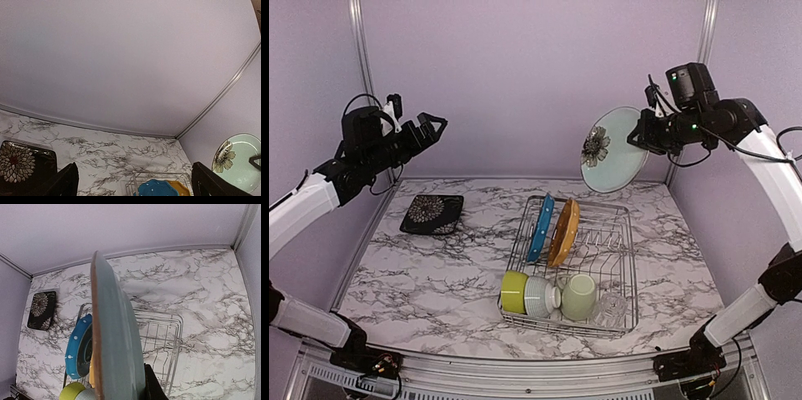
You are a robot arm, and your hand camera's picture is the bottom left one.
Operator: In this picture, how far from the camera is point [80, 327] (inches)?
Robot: approximately 12.6 inches
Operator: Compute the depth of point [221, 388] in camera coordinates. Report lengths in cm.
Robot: approximately 31.5 centimeters
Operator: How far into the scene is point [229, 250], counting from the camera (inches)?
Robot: approximately 18.1 inches
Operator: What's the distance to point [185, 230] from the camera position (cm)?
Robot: approximately 46.1 centimeters
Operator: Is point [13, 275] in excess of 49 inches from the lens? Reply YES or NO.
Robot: NO
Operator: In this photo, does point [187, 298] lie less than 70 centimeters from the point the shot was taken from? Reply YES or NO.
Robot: YES
